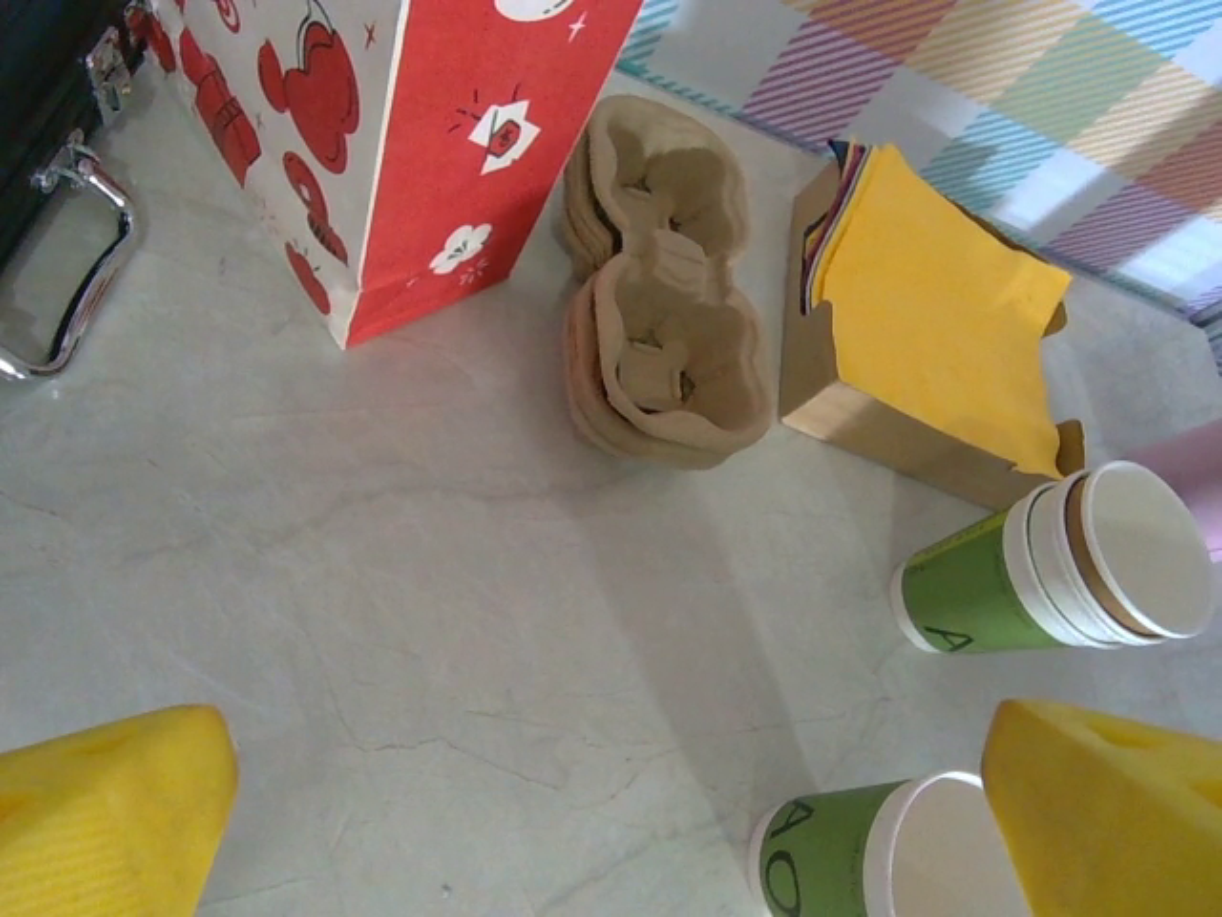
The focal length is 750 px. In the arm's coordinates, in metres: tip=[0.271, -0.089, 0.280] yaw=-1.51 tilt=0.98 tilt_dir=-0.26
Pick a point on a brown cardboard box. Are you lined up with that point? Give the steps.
Brown cardboard box: pixel (821, 405)
Going straight down, the gripper lands at: (332, 803)
Gap right in the image ≈ 0.252 m
Gap up in the image ≈ 0.223 m
Image right, in the arm's axes = (cos(yaw), sin(yaw)) = (cos(-1.51), sin(-1.51)) = (0.061, -0.998)
Image up, in the arm's axes = (-sin(yaw), cos(yaw)) = (0.998, 0.061)
Move = gap right × image right + gap up × image up = 0.252 × (0.061, -0.998) + 0.223 × (0.998, 0.061) = (0.238, -0.238) m
New position = tip + move = (0.271, -0.089) + (0.238, -0.238) = (0.509, -0.327) m
Length of the move = √(0.238² + (-0.238)²) = 0.337 m
Lined up (within 0.02 m)? 0.337 ≥ 0.02, so no
